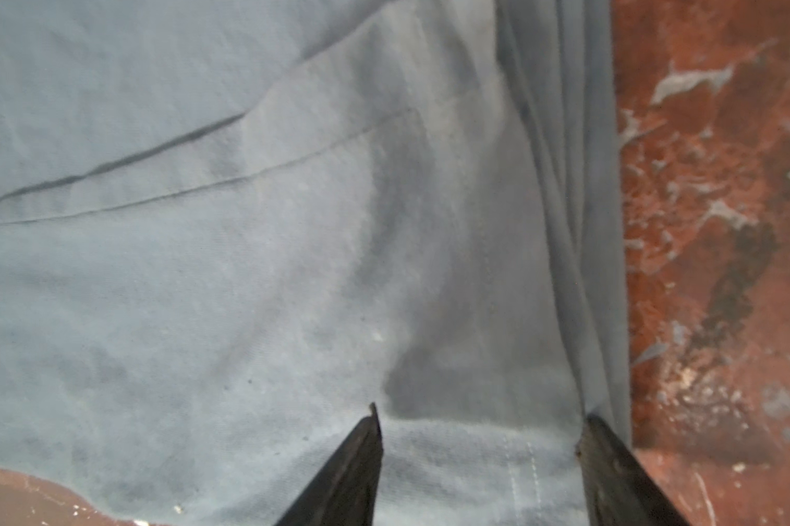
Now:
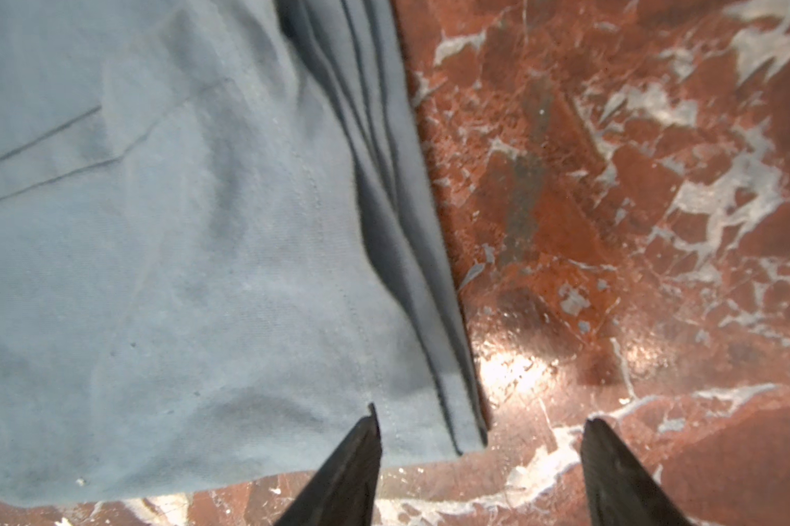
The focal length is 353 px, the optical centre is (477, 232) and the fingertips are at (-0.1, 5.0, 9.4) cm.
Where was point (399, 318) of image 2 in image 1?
[568, 397]
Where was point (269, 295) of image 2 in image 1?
[404, 348]
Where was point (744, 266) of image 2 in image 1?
out of view
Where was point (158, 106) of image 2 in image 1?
[327, 136]
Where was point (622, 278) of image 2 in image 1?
out of view
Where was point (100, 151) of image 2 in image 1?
[231, 168]
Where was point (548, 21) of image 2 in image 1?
out of view
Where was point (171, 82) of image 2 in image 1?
[349, 110]
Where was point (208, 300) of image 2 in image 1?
[333, 344]
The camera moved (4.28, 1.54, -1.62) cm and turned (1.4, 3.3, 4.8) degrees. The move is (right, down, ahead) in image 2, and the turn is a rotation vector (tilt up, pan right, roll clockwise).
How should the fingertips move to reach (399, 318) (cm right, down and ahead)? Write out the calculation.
Same point in image 1: (568, 397)
Lens distortion: small
Corrected for the turn = (568, 397) rotated by (-1.4, -3.3, -4.8) degrees = (561, 398)
Parallax in x = 561 - 399 = 162 px
Pixels from centre = 561 - 477 = 84 px
Depth = (focal length · move right - pixels from centre · move ahead) / parallax = (353 · 4.28 - 84 · (-1.62)) / 162 = (1510.84 - (-136.08)) / 162 = 1646.92 / 162 = 10.2 cm
Right of the camera ≈ -2.3 cm
Down from the camera ≈ 2.3 cm
From the fingertips = (right, down, depth) - fingertips = (-2.3, 2.3, 10.2) - (-0.1, 5.0, 9.4) = (-2.2, -2.7, 0.8) cm
Would the fingertips close on that exact spot? no
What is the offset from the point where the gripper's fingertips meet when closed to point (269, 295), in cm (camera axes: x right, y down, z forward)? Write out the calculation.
Same point in image 1: (404, 348)
Lens distortion: small
Corrected for the turn = (404, 348) rotated by (-1.4, -3.3, -4.8) degrees = (392, 366)
Parallax in x = 392 - 269 = 123 px
Pixels from centre = 392 - 477 = -85 px
Depth = (focal length · move right - pixels from centre · move ahead) / parallax = (353 · 4.28 - (-85) · (-1.62)) / 123 = (1510.84 - 137.7) / 123 = 1373.14 / 123 = 11.2 cm
Right of the camera ≈ -6.6 cm
Down from the camera ≈ 1.8 cm
From the fingertips = (right, down, depth) - fingertips = (-6.6, 1.8, 11.2) - (-0.1, 5.0, 9.4) = (-6.5, -3.2, 1.8) cm
Would the fingertips close on that exact spot? no
